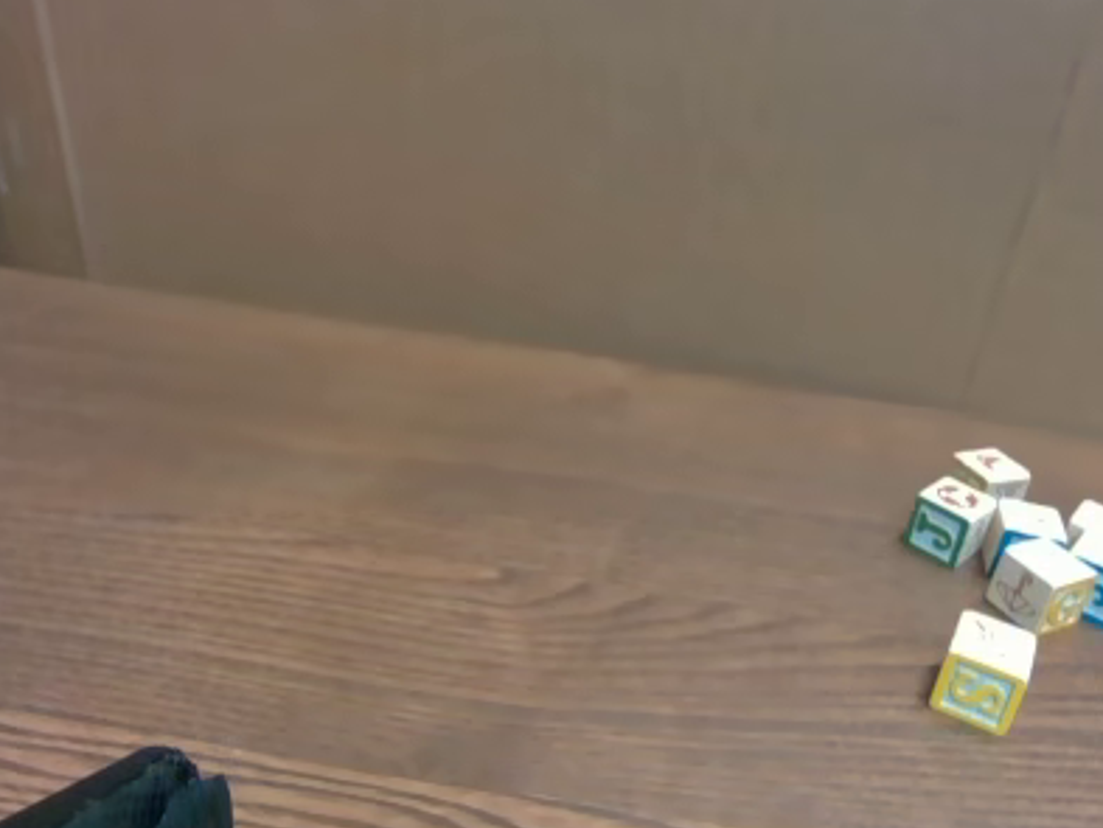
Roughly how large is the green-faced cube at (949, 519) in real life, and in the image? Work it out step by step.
Physical span ≈ 3.7 cm
Opposite edges: (933, 556), (964, 487)
Span in pixels = sqrt((964 - 933)^2 + (556 - 487)^2) = 76 px
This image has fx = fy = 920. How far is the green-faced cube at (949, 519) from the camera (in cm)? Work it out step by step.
Depth = focal length * physical span / span in pixels = 920 * 3.7 / 76 = 44.8 cm
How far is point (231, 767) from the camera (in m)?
0.295
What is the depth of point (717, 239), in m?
0.584
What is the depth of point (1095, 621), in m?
0.416
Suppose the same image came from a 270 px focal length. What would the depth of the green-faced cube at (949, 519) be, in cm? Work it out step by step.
Depth = focal length * physical span / span in pixels = 270 * 3.7 / 76 = 13.1 cm
